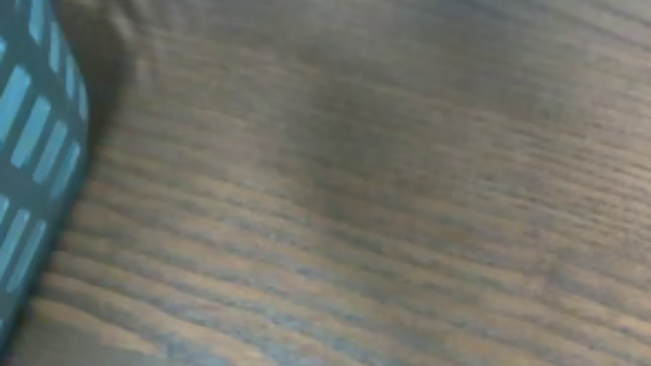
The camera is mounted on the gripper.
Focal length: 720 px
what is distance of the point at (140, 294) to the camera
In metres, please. Close to 0.314 metres.
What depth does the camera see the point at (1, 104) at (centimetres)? I'd say 20.5 centimetres.
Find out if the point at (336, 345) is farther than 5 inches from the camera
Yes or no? yes
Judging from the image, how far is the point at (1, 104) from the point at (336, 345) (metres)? It comes to 0.167 metres.
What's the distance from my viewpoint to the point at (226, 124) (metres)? Its depth is about 0.333 metres.
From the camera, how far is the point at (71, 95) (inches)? 10.5 inches.
